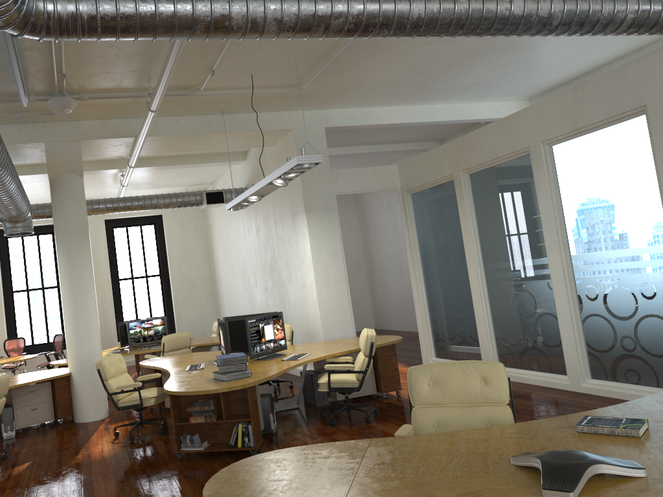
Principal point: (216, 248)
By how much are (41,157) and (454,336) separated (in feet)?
23.2

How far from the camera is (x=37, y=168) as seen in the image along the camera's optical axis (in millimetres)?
10946

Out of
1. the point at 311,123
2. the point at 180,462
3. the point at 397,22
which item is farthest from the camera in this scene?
the point at 311,123

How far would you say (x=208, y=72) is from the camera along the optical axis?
23.9ft

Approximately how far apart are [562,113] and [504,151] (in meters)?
0.97

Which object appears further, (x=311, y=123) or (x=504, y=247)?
(x=311, y=123)

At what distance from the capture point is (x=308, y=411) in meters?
7.33

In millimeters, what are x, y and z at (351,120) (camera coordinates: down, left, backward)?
(-2156, -2255, -9632)

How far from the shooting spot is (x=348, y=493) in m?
2.48

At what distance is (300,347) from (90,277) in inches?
130

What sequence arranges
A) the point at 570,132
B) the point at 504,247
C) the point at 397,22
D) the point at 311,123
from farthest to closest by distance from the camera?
the point at 311,123 → the point at 504,247 → the point at 570,132 → the point at 397,22

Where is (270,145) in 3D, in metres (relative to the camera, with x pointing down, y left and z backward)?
(-1.85, -0.96, -10.32)

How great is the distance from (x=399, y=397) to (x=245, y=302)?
5844mm

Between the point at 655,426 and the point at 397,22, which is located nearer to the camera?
the point at 655,426

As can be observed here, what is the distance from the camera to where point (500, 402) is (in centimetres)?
358

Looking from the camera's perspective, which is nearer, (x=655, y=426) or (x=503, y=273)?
(x=655, y=426)

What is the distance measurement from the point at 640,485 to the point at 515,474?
1.42 ft

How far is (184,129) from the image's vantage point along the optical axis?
892 cm

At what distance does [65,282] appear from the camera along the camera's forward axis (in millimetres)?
8599

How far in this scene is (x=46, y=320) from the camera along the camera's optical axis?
15047 millimetres

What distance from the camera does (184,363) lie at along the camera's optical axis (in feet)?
25.9

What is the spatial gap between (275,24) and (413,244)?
6519 millimetres

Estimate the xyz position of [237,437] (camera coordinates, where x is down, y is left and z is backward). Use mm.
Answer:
(1954, -219, -5945)
